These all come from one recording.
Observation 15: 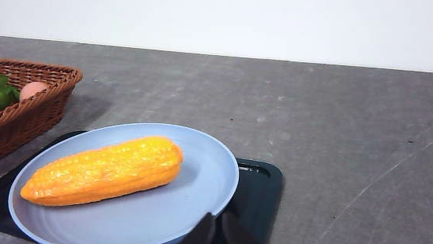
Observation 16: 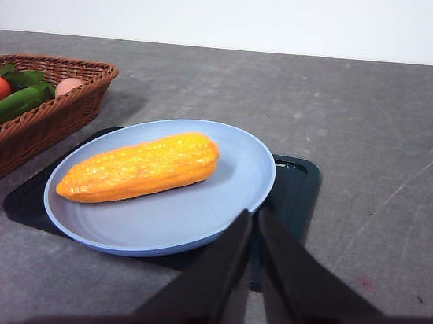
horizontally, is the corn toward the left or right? Left.
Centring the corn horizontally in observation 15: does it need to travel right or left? Right.
